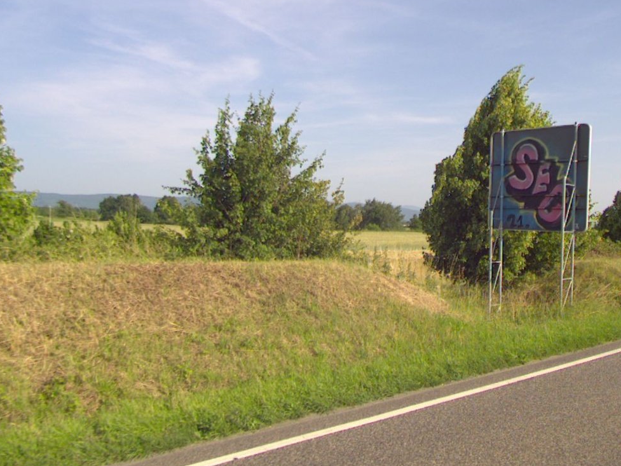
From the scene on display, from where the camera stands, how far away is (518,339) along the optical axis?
8.77 metres

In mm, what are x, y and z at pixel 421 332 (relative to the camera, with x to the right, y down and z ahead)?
(1587, 1356, 8874)

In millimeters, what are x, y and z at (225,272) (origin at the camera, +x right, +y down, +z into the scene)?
(-1095, 493, 8318)

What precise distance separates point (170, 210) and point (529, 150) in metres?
8.46

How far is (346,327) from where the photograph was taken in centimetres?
819

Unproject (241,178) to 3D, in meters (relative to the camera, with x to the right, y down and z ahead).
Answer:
(-1.22, -0.93, 11.31)

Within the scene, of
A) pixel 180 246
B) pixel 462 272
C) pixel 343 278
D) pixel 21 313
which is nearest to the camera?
pixel 21 313

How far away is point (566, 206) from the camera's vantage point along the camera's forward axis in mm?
13386

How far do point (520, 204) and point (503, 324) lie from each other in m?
5.25

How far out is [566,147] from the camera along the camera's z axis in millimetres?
13960

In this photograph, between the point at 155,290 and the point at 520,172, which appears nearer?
the point at 155,290

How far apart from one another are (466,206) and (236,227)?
9.85 m

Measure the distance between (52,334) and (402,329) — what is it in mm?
4522

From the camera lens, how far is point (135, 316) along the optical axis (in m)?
6.83

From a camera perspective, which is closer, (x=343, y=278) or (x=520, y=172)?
(x=343, y=278)

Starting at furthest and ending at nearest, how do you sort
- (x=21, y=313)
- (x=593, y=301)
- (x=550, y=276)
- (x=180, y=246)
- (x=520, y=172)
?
(x=550, y=276) → (x=520, y=172) → (x=593, y=301) → (x=180, y=246) → (x=21, y=313)

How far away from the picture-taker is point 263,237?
1129 cm

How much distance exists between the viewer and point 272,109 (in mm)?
12666

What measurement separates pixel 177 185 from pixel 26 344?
21.5 ft

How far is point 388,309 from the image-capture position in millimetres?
9076

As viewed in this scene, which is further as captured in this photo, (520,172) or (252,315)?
(520,172)

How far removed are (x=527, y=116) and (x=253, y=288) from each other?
12.6 metres

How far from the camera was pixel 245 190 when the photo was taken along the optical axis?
1117cm
